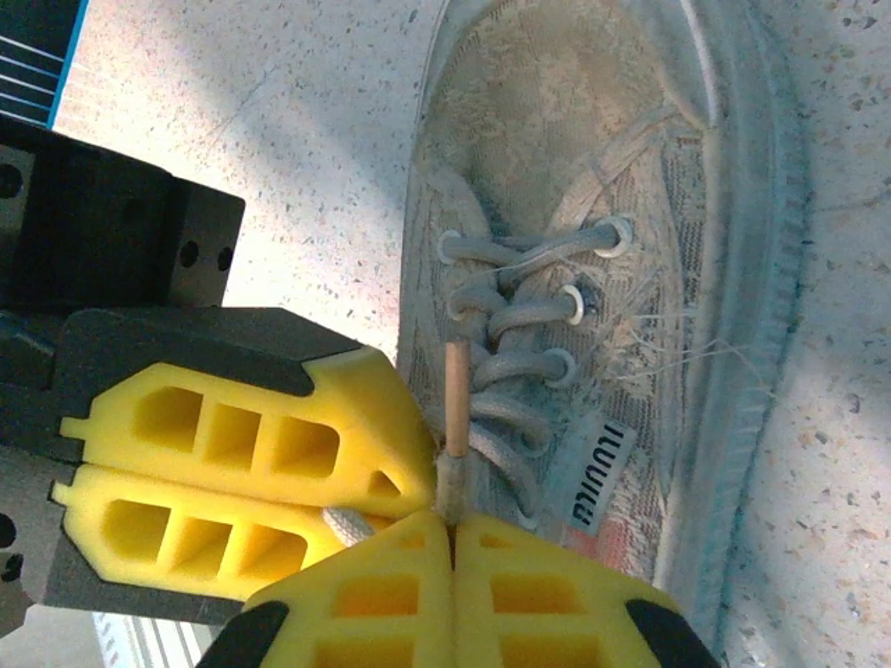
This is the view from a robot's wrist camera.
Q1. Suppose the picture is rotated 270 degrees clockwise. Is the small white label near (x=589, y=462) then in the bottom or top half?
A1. top

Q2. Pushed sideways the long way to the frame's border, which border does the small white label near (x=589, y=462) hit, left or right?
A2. left

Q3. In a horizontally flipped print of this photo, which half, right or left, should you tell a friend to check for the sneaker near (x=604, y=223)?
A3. left

